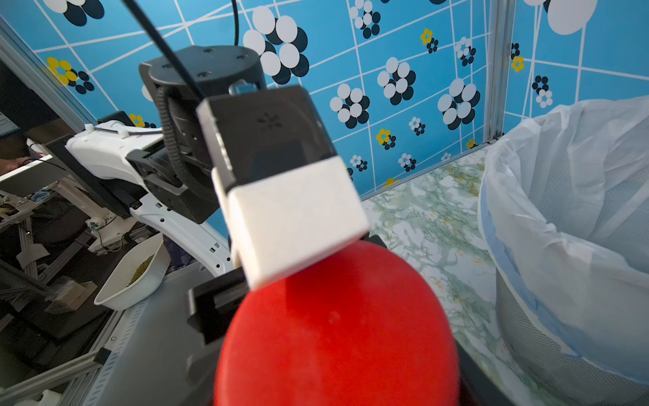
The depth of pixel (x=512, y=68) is 0.595 metres.
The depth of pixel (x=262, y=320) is 0.066 metres.
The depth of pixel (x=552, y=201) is 0.313 metres.
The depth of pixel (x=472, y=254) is 0.469 metres.
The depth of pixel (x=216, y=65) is 0.135 metres.
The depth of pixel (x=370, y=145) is 0.676 metres.
